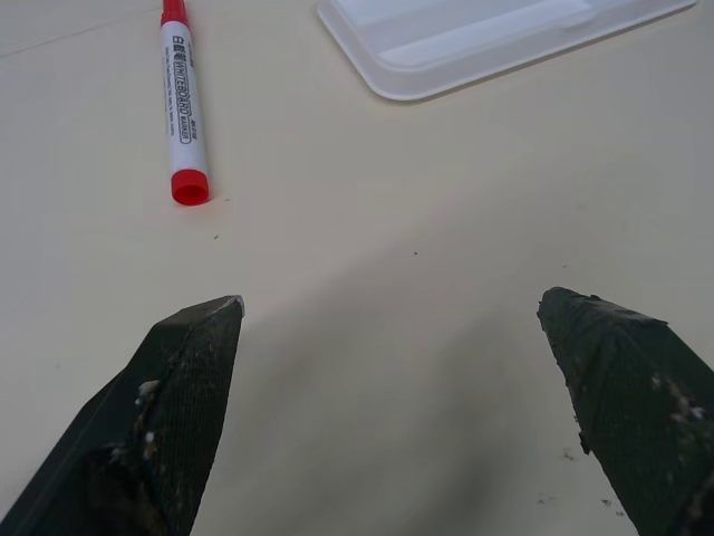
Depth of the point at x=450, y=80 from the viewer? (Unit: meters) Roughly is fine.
0.21 m
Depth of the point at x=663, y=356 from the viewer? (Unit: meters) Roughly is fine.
0.07 m
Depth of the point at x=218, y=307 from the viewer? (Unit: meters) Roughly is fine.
0.09 m
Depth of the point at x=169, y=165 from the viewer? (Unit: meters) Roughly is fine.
0.19 m
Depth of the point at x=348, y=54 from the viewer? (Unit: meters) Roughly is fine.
0.21 m
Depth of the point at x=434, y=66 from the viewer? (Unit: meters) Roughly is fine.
0.21 m
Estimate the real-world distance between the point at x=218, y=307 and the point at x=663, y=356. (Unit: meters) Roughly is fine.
0.08 m
